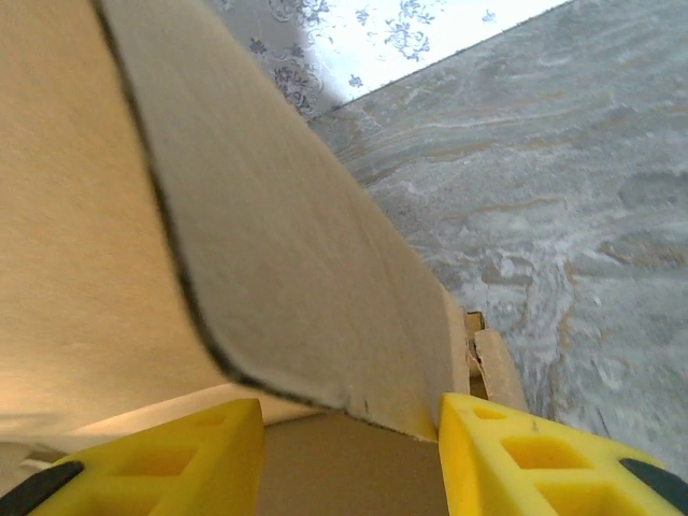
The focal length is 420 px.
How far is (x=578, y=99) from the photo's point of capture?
10.11 inches

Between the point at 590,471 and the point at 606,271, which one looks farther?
the point at 606,271

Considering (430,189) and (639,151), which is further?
(430,189)

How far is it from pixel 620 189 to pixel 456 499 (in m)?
0.195

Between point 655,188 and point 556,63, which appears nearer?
point 655,188

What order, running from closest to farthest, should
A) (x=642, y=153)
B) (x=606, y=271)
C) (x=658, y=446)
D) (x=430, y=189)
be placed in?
(x=658, y=446) → (x=606, y=271) → (x=642, y=153) → (x=430, y=189)

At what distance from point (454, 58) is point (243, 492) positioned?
35.2 cm

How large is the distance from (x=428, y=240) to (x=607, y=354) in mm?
111

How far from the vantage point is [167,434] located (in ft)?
0.243

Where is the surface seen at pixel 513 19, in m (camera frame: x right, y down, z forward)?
(0.131, -0.186, 0.324)

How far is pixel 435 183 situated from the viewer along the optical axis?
276 millimetres

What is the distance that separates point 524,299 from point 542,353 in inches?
1.13

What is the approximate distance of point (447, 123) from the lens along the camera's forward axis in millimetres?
302

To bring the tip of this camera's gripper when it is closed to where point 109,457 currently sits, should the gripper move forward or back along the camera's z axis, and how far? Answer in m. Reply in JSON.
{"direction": "back", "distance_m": 0.027}

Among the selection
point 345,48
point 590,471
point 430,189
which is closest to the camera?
point 590,471

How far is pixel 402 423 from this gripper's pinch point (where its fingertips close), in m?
0.014

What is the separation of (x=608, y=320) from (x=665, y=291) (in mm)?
26

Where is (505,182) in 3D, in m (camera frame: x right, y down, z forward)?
(0.095, -0.045, 0.249)

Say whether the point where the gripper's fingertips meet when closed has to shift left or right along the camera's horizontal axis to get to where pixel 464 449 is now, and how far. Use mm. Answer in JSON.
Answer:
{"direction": "right", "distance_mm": 20}

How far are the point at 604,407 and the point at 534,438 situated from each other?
0.122m

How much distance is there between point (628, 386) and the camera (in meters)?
0.166

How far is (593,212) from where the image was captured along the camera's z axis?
0.212m

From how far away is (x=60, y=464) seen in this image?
0.065m

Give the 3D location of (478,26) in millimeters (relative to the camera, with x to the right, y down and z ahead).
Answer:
(105, -183, 329)

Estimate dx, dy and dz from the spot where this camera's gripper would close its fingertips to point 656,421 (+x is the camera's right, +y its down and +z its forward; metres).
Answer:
(0.115, 0.026, 0.062)

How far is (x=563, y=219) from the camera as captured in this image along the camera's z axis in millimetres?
218

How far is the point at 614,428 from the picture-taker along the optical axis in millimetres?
161
